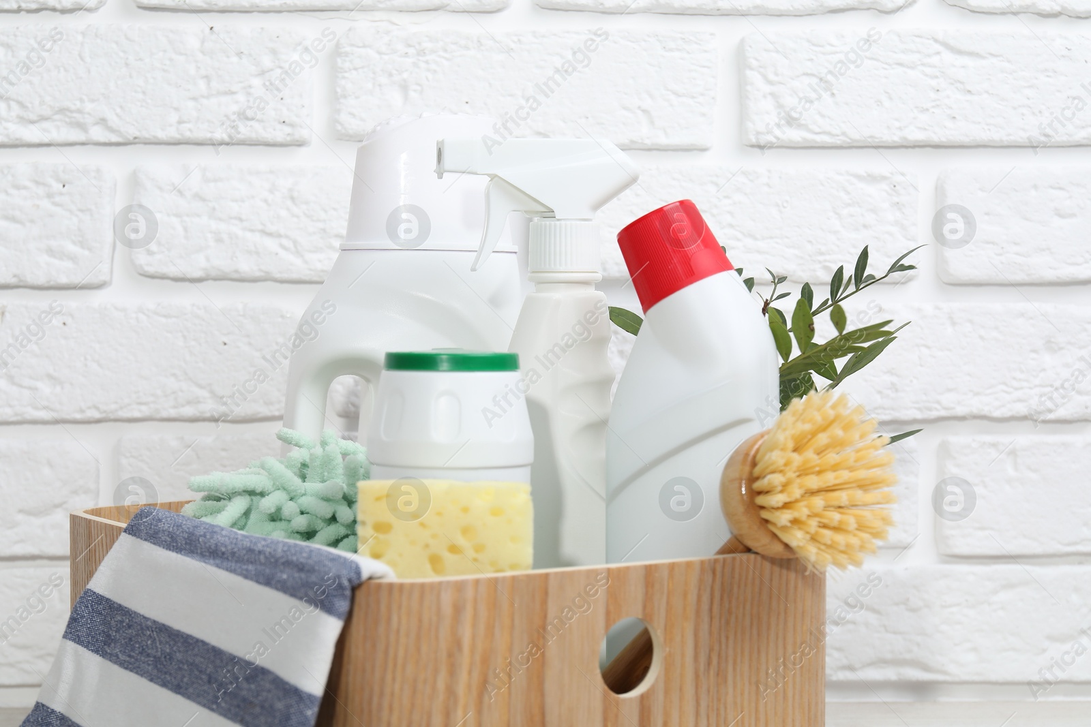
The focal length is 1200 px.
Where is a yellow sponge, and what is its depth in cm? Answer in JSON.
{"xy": [447, 525], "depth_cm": 54.8}
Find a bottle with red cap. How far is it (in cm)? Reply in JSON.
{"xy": [682, 389], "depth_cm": 61.5}
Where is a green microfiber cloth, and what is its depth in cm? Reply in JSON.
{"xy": [289, 492], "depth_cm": 62.4}
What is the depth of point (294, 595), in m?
0.52
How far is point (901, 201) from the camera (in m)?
0.88
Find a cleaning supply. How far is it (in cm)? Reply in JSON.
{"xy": [558, 319], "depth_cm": 64.8}
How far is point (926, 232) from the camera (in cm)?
88.1
